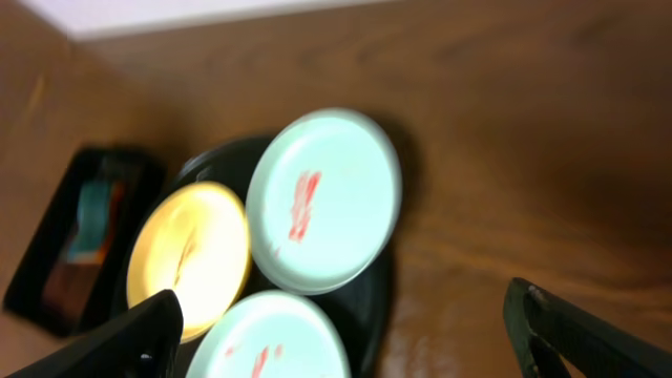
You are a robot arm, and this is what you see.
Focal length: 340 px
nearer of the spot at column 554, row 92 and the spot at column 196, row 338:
the spot at column 554, row 92
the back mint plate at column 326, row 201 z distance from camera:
36.1 cm
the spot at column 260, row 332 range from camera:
35.2 cm
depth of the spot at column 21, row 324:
51.5 cm
